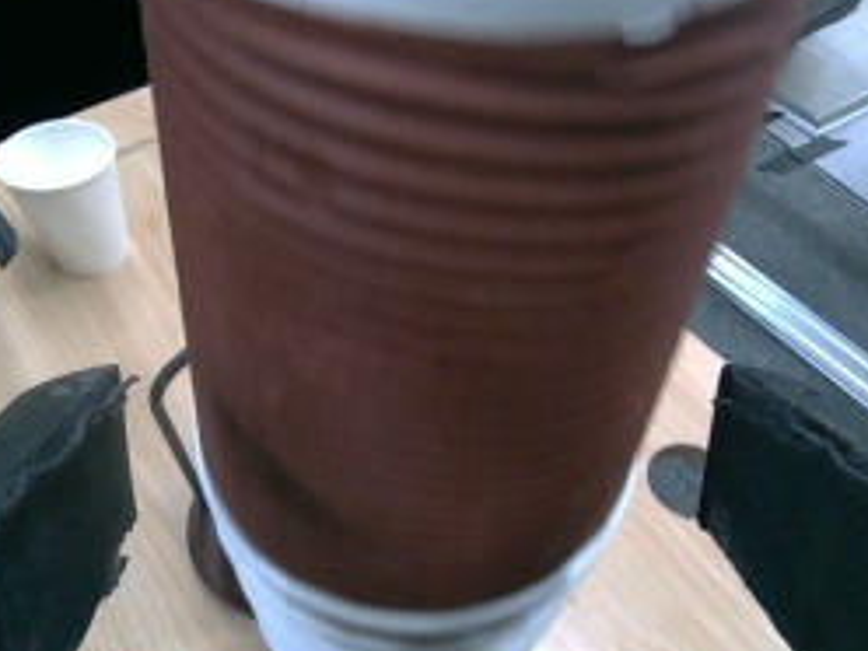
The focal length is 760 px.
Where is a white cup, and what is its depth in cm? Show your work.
Location: (54, 166)
Edge pixels: (34, 126), (124, 259)
Size in the image = sqrt((124 - 34)^2 + (259 - 126)^2) = 161 px
Real size: about 10.6 cm
Distance = focal length * real size / size in the image = 760 * 10.6 / 161 = 50.0 cm
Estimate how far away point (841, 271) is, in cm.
143.7
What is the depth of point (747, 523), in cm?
9.0
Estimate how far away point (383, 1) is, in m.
0.06
